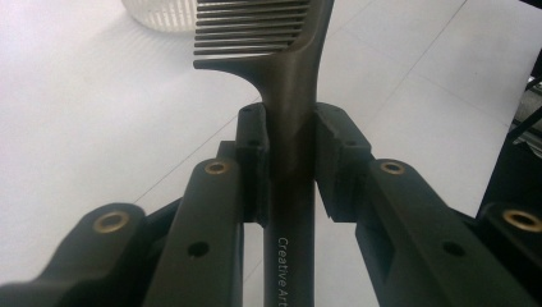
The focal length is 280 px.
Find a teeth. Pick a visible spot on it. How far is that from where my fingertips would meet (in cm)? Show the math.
Where the fingertips would meet: pixel (283, 141), depth ~ 10.8 cm
Teeth: pixel (246, 27), depth ~ 9.2 cm
Forward = object depth - fingertip depth = 9.2 - 10.8 = -1.6 cm
Right of the fingertips ~ -1.3 cm
Down from the fingertips ~ -3.7 cm
Straight-line distance = sqrt(forward**2 + right**2 + down**2) = sqrt((-1.6)**2 + (-1.3)**2 + (-3.7)**2) = 4.2 cm
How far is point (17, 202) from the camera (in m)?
0.18
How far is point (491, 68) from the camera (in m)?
0.31
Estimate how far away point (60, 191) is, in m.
0.19
